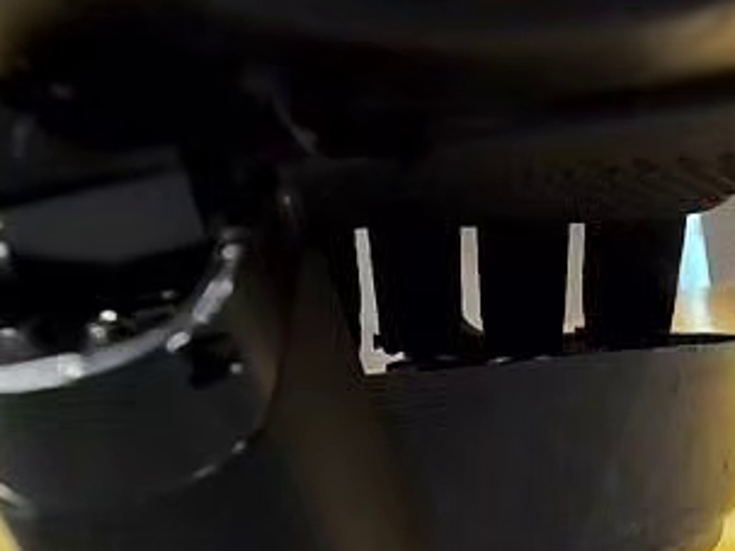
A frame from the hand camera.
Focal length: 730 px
(1) From point (83, 418), how far is point (707, 139), in cm?
Solution: ~5.4 centimetres
(2) If I'm looking through this camera, how far away is point (83, 418), in cm?
Solution: ~5.5 centimetres
(3) depth from camera for point (539, 452)
Give it in cm.
Solution: ~7.3 centimetres
(4) Now find how far point (539, 452) is from point (668, 154). Give it in cm.
Solution: ~3.1 centimetres
(5) Compared to point (707, 139), how much farther from the lens is point (481, 241), in cm?
Solution: ~4.6 centimetres
(6) What's the distance from my viewpoint to point (238, 527), in cm?
Solution: ~5.7 centimetres
